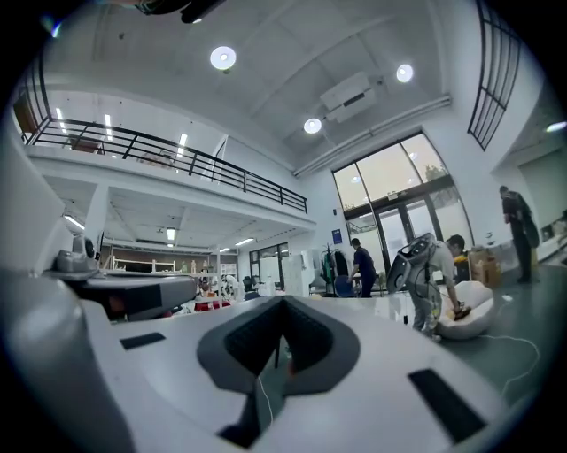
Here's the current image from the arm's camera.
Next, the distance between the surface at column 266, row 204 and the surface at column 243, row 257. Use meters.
4.181 meters
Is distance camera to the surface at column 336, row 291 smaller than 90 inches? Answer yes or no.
No
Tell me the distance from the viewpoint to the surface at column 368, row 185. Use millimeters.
3847 millimeters
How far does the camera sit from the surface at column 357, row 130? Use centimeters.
355.3 centimeters
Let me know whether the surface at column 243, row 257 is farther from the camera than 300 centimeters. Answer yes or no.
Yes
